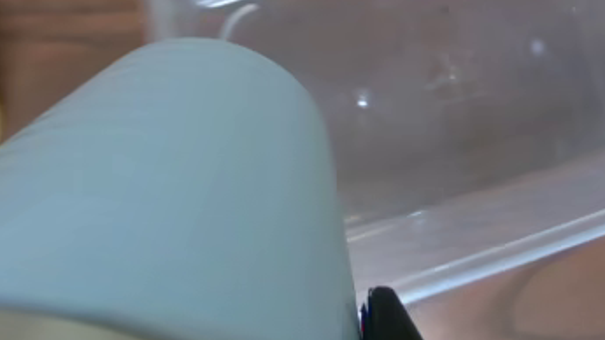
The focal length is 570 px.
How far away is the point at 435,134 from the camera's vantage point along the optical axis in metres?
0.356

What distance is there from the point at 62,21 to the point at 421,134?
0.737 ft

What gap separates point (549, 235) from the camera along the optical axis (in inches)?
14.53

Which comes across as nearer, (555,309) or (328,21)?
(328,21)

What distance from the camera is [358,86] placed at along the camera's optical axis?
1.146 feet

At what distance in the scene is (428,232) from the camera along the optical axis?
36.2cm

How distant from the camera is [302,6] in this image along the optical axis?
0.341 m

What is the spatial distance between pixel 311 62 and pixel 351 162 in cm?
6.6

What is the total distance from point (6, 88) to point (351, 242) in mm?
222

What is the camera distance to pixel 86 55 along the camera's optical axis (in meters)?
0.335

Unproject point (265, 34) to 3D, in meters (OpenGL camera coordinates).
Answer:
(-0.022, 0.082, -0.341)

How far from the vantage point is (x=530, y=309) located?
0.374 metres

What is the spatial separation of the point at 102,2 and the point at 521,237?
0.978ft

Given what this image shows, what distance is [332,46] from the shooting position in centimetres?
34.5

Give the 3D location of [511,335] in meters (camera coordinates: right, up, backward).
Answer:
(0.137, -0.108, -0.374)

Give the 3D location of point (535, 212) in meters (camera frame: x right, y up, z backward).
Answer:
(0.153, -0.028, -0.367)

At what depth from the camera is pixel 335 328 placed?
7.7 centimetres

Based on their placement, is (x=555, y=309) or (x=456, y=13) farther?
(x=555, y=309)

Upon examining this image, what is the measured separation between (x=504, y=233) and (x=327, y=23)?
17.7 cm

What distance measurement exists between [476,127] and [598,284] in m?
0.137
